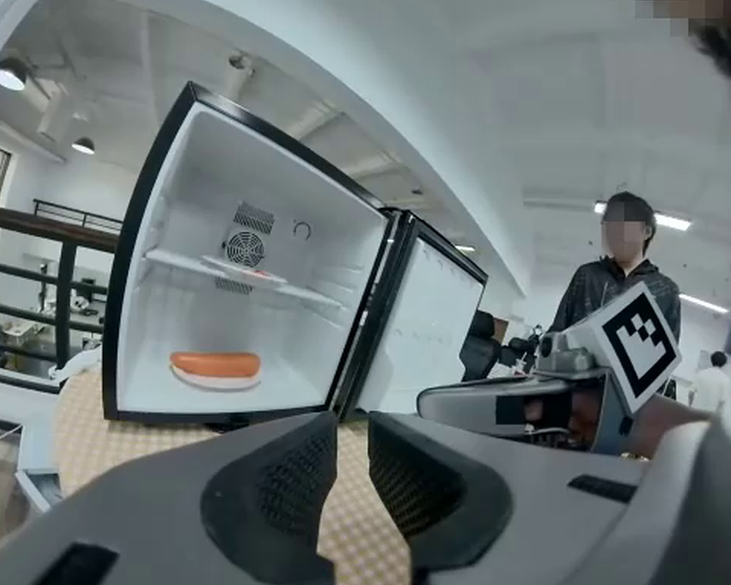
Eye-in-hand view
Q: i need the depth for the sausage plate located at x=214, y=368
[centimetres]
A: 36.0
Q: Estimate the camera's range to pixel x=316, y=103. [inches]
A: 112.8
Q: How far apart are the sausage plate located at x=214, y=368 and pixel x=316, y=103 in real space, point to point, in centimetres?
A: 393.4
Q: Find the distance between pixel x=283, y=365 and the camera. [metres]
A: 0.549
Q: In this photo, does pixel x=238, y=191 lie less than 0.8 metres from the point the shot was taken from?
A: Yes.
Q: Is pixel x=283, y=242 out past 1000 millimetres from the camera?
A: No.
